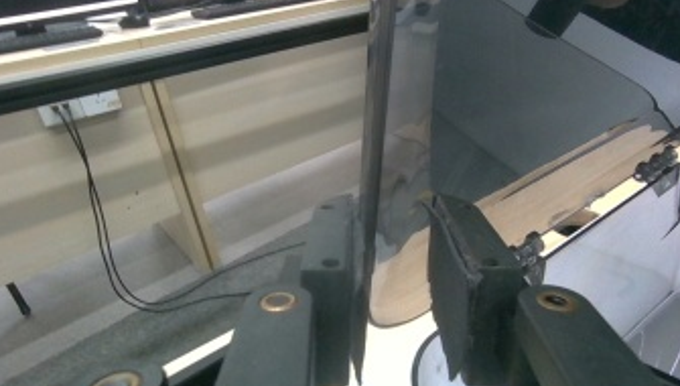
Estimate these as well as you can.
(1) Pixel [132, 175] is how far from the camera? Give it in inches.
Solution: 47 inches, roughly.
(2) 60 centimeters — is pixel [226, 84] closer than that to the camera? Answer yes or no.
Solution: No.
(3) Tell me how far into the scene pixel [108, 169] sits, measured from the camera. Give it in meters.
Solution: It's 1.13 meters away.
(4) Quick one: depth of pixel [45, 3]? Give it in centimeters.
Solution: I'd say 124 centimeters.
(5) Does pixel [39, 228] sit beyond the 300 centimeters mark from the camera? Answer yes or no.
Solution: No.
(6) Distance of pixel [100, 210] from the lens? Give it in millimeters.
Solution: About 1148 millimeters from the camera.
